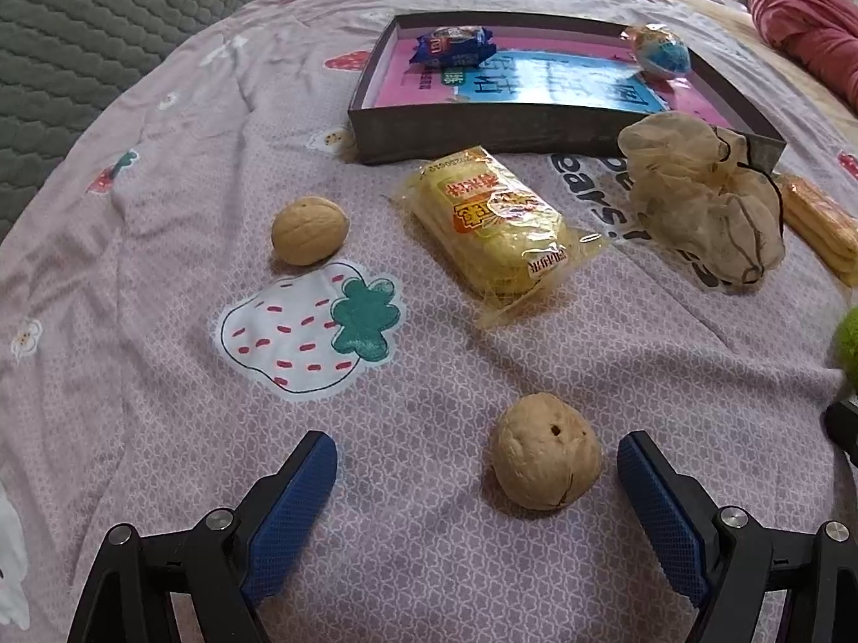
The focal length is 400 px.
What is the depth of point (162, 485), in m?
0.10
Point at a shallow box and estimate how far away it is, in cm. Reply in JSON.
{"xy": [487, 134], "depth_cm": 20.9}
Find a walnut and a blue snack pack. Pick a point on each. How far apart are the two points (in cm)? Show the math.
Walnut: at (545, 451), depth ≈ 10.3 cm
Blue snack pack: at (455, 47), depth ≈ 26.7 cm
Difference in the image plane ≈ 26.5 cm
Depth difference = 26.7 - 10.3 = 16.4 cm
Distance = √(difference in the image plane² + depth difference²) = √(26.5² + 16.4²) = 31.2 cm
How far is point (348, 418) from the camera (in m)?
0.12
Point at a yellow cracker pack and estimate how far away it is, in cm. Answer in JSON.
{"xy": [500, 221], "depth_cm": 14.1}
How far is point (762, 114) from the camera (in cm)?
22.4
